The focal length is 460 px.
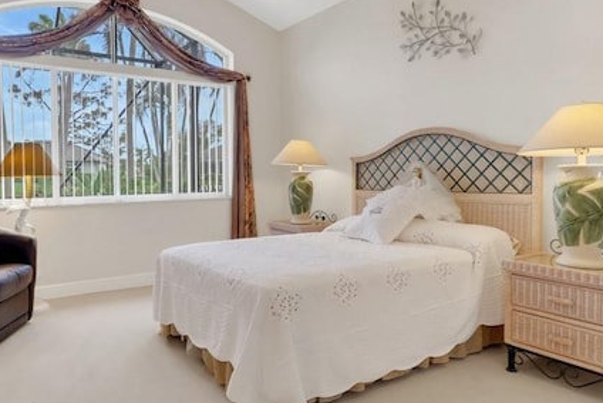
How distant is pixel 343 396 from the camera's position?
2433 mm

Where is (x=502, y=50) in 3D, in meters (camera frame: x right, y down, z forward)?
(1.44, -1.09, 3.48)

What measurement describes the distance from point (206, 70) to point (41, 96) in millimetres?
1724

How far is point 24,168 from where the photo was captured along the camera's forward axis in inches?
137

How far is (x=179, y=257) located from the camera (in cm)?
294

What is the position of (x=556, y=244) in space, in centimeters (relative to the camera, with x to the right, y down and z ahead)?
(168, 28, 325)

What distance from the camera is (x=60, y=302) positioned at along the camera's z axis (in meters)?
4.02

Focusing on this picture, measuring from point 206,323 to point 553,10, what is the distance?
2.99 m

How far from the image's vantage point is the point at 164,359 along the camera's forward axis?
2.86 metres

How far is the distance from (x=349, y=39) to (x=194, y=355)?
3.38 metres

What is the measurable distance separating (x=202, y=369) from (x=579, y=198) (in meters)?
2.30

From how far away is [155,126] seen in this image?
16.1 ft

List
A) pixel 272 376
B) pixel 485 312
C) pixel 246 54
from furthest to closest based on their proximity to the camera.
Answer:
pixel 246 54
pixel 485 312
pixel 272 376

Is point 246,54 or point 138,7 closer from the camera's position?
point 138,7

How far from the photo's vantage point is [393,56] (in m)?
4.27

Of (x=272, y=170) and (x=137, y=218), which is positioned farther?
(x=272, y=170)

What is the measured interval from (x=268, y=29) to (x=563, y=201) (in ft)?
13.3

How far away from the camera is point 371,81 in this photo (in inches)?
177

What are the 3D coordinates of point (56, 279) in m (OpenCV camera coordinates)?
(-2.36, 0.75, 4.21)

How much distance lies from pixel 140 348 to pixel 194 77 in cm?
316

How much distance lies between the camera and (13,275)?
3075mm

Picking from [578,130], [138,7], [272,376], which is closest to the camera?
[272,376]

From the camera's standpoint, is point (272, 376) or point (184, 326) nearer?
point (272, 376)
